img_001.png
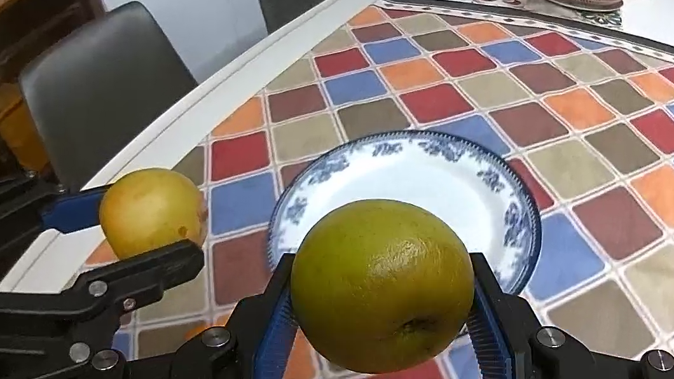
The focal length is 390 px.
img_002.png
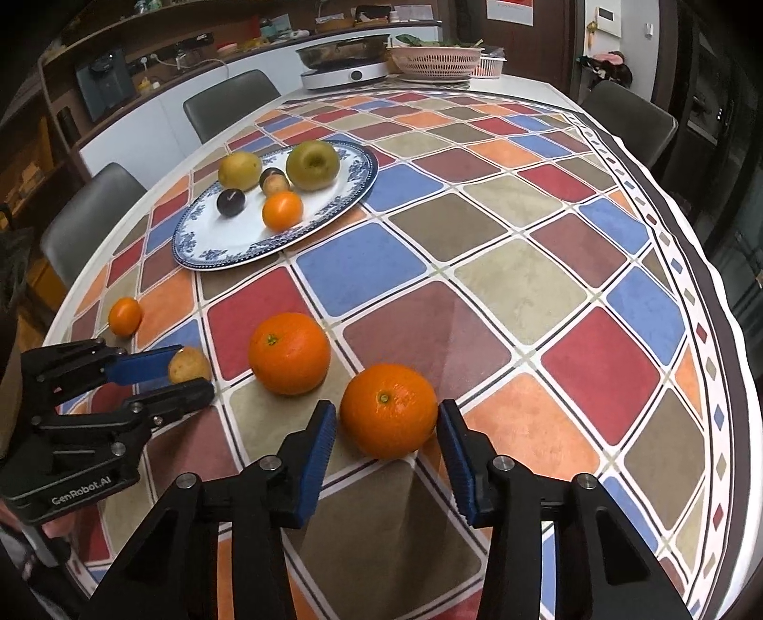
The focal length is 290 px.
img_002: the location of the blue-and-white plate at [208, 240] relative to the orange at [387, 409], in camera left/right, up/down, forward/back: 6.5 inches to the left, 4.4 inches up and 4.8 inches forward
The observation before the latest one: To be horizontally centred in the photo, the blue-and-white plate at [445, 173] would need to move left.
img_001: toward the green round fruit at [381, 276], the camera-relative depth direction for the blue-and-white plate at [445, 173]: closer
